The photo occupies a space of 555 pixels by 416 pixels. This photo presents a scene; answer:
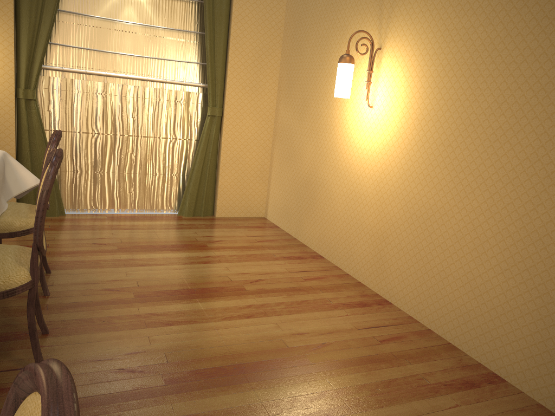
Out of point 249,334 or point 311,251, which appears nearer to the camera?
point 249,334

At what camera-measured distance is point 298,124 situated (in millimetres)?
4557

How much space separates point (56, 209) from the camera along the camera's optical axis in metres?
4.43

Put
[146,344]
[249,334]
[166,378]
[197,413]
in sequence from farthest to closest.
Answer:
[249,334], [146,344], [166,378], [197,413]

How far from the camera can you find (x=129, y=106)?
182 inches

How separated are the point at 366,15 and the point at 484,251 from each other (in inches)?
78.0

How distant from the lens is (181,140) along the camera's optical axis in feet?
16.1

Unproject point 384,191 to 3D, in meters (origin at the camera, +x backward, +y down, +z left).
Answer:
(-3.35, -0.12, -0.75)

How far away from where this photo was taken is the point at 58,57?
4.33 meters

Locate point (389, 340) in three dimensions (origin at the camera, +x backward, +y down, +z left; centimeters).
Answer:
(-272, 75, -64)

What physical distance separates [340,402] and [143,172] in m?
3.38

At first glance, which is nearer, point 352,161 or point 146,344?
point 146,344

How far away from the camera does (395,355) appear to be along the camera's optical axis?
8.43 feet

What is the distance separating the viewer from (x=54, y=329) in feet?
8.06

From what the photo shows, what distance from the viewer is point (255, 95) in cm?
491

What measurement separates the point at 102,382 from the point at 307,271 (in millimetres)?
1943

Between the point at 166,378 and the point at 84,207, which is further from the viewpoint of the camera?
the point at 84,207

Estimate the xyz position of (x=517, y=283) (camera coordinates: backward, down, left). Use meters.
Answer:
(-2.38, 0.37, -1.19)

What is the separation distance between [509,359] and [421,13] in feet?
6.85

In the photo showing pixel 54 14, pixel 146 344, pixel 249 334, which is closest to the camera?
pixel 146 344

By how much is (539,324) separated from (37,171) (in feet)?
13.3

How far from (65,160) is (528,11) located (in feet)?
12.8

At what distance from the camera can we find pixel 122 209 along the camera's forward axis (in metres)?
4.81
